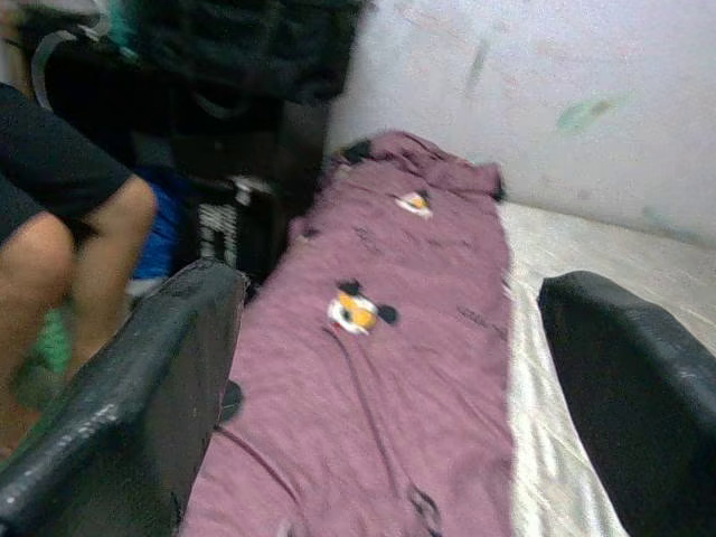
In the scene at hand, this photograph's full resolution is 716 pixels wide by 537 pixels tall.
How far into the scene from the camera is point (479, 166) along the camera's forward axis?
4.112 feet

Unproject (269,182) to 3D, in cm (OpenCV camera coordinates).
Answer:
(-22.2, -19.9, 112.5)

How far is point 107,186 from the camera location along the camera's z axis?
85.8 cm

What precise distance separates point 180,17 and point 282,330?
2.279 ft

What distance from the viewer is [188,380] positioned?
70 mm

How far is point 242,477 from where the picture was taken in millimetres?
464

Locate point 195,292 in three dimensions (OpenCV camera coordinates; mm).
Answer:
(-27, 5, 76)

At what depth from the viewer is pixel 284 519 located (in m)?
0.427

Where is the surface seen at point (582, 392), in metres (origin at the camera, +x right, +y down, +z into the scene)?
(0.042, 0.024, 0.086)

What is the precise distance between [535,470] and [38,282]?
0.700 metres

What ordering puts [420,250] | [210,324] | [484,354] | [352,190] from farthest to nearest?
[352,190] → [420,250] → [484,354] → [210,324]

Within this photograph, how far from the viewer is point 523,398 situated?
65.5 cm

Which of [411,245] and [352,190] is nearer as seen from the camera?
[411,245]

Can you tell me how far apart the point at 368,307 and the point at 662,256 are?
87.0 cm

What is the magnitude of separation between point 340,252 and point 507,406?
42.1cm

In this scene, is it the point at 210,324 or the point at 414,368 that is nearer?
the point at 210,324

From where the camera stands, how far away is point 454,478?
0.494 meters

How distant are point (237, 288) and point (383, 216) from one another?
36.98 inches

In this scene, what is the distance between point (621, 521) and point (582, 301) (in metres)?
0.037

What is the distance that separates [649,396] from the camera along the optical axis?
0.066 metres

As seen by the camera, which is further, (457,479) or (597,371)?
(457,479)

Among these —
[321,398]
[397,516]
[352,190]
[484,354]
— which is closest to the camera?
[397,516]

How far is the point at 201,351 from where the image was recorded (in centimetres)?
7.4
